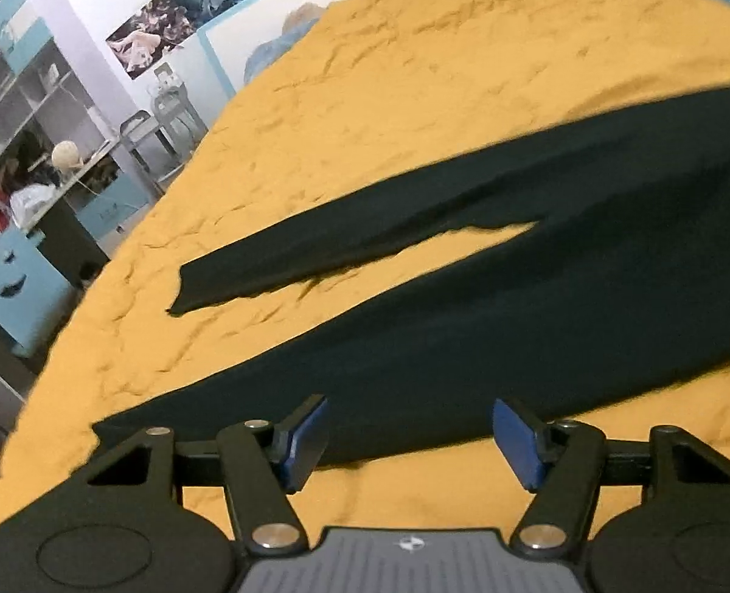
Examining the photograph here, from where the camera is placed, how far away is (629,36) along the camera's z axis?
62.7cm

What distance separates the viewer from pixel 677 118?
1.296 ft

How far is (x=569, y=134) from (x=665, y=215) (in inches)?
8.86

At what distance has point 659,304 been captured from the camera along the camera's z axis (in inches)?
9.50

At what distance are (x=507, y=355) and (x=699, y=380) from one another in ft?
0.40

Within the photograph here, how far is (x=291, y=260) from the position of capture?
54.3 centimetres

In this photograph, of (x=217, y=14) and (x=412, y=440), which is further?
(x=217, y=14)

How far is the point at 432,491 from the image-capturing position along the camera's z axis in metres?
0.22

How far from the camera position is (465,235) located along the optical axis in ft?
1.39

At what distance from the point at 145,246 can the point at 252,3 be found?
4.961ft

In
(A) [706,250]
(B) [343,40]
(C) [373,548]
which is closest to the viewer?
(C) [373,548]

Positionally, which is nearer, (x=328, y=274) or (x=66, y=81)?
(x=328, y=274)

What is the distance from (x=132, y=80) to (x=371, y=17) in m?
1.31

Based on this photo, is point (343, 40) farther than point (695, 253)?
Yes

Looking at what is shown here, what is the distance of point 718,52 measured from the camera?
0.46 m

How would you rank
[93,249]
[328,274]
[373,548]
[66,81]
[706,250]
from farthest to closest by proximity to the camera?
[93,249], [66,81], [328,274], [706,250], [373,548]

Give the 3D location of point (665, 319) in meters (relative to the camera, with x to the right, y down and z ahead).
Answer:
(0.180, 0.014, 0.231)

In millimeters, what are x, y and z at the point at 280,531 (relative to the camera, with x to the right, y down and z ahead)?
(-14, 36, 63)

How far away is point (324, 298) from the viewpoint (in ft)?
1.53

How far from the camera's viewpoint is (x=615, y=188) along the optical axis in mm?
356

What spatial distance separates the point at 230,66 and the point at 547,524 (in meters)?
2.19

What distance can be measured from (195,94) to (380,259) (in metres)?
1.95

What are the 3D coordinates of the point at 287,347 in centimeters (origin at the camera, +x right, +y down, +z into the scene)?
(-7.0, 4.6, 40.6)
